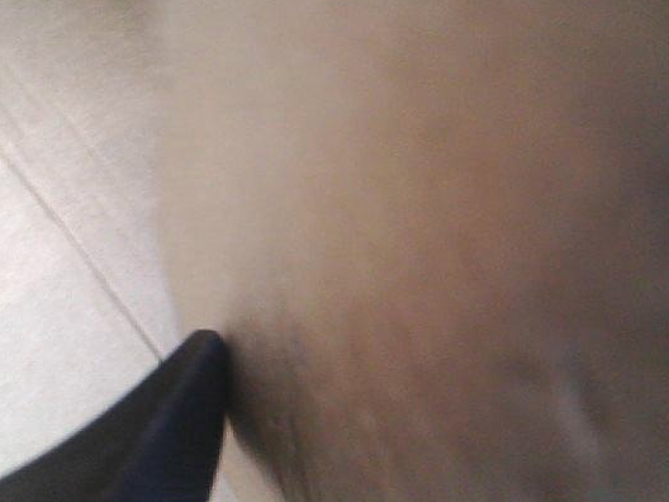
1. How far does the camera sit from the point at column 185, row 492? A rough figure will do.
roughly 0.10 m
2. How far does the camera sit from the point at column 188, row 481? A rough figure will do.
roughly 0.10 m
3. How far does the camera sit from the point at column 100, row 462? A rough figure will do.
roughly 0.08 m
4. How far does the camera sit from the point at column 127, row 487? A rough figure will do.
roughly 0.07 m
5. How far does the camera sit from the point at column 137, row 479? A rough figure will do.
roughly 0.07 m
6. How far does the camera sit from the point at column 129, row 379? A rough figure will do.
roughly 0.17 m
